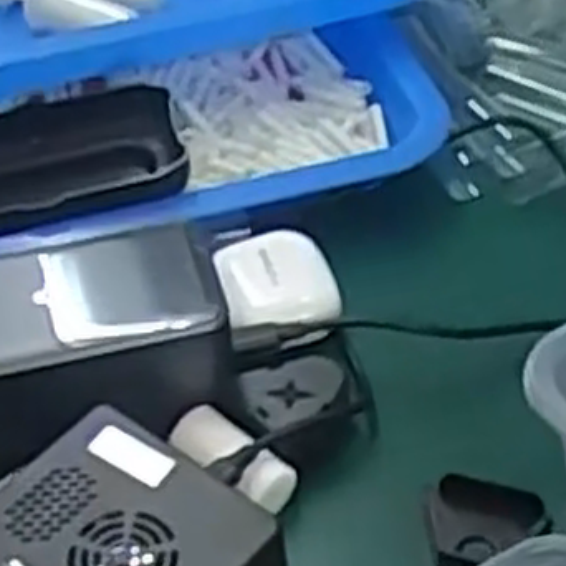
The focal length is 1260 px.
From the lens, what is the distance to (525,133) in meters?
0.51

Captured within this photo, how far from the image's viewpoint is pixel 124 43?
0.49 metres

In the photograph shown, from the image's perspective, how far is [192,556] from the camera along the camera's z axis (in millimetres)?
340

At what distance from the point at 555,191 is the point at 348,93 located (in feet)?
0.32

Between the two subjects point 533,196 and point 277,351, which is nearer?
point 277,351

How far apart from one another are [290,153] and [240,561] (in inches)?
8.41

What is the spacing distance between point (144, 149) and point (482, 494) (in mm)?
192

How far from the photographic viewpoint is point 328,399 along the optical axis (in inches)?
16.36

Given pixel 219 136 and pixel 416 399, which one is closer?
pixel 416 399

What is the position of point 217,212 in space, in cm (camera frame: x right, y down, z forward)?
(-2.5, -2.6, 47.5)

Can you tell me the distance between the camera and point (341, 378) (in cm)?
42.6

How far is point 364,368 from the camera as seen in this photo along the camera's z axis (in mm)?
444

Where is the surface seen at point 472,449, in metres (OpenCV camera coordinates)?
(0.067, 0.059, 0.445)

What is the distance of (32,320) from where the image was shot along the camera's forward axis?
396 mm

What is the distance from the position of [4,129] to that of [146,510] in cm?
20.3

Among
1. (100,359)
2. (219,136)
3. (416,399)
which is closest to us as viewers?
(100,359)

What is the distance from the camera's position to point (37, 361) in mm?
391

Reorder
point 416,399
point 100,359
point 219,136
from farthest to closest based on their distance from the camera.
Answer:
point 219,136
point 416,399
point 100,359

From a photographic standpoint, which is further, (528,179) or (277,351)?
(528,179)

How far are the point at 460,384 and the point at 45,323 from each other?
0.15 m

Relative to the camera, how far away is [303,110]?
1.741 feet

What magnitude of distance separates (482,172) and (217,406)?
0.17 m

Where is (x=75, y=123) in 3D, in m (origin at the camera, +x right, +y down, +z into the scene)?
(-0.082, -0.063, 0.495)
